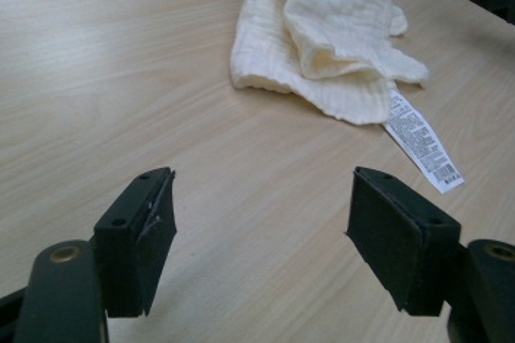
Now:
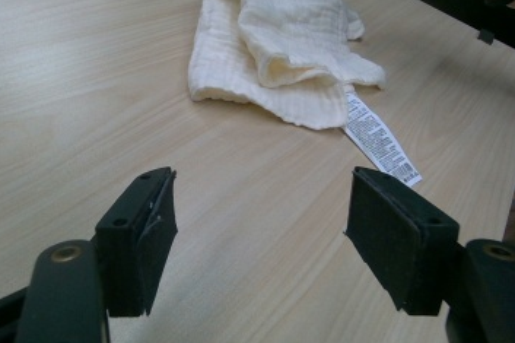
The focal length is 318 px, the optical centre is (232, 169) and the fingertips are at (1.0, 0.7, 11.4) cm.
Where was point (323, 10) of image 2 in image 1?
[367, 4]
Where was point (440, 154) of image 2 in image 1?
[484, 157]
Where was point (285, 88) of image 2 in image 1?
[327, 80]
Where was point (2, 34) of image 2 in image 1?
[52, 13]
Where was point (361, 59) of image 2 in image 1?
[403, 55]
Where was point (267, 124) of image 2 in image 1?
[308, 116]
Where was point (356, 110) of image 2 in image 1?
[399, 107]
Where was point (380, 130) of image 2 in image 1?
[422, 129]
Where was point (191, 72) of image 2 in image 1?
[234, 59]
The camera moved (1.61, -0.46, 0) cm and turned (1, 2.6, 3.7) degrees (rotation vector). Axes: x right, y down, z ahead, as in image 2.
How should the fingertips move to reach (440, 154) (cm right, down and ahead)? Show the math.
In image 1: (484, 157)
Lens distortion: small
Corrected for the turn = (484, 157) rotated by (-1, -2.6, -3.7) degrees = (460, 148)
Shift in x = 460 - 440 = 20 px
Pixels from centre = 460 - 232 = 228 px
Depth = (focal length × move right - pixels from centre × move ahead) / shift = (318 × 1.61 - 228 × 0) / 20 = (511.98 - 0) / 20 = 511.98 / 20 = 25.6 cm
Right of the camera ≈ 16.9 cm
Down from the camera ≈ -1.2 cm
From the fingertips = (right, down, depth) - fingertips = (16.9, -1.2, 25.6) - (1.0, 0.7, 11.4) = (15.9, -1.9, 14.2) cm
If I closed now, would that point be between the fingertips? no
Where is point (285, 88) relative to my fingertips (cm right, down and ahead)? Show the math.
In image 1: (327, 80)
Lens distortion: small
Corrected for the turn = (327, 80) rotated by (-1, -2.6, -3.7) degrees = (305, 82)
Shift in x = 305 - 285 = 20 px
Pixels from centre = 305 - 232 = 73 px
Depth = (focal length × move right - pixels from centre × move ahead) / shift = (318 × 1.61 - 73 × 0) / 20 = (511.98 - 0) / 20 = 511.98 / 20 = 25.6 cm
Right of the camera = (x - centre x) × depth / focal length = (285 - 232) × 25.6 / 318 = 4.3 cm
Down from the camera = (y - centre y) × depth / focal length = (88 - 169) × 25.6 / 318 = -6.5 cm
From the fingertips = (right, down, depth) - fingertips = (4.3, -6.5, 25.6) - (1.0, 0.7, 11.4) = (3.3, -7.2, 14.2) cm
If I closed now, would that point be between the fingertips? no
